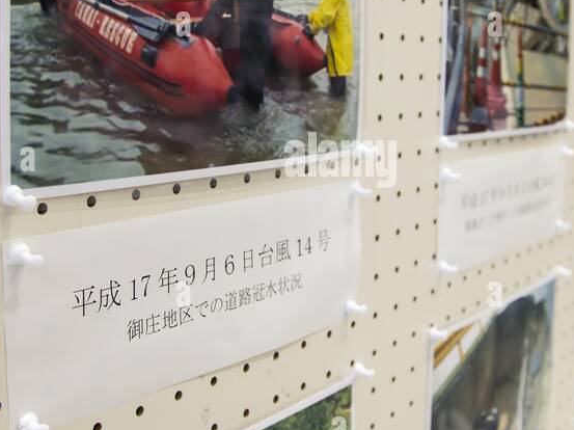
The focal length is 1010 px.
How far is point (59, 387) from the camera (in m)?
0.512
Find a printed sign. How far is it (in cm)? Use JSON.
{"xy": [171, 297], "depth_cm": 56.0}
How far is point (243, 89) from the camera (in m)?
0.586
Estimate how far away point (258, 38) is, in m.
0.592
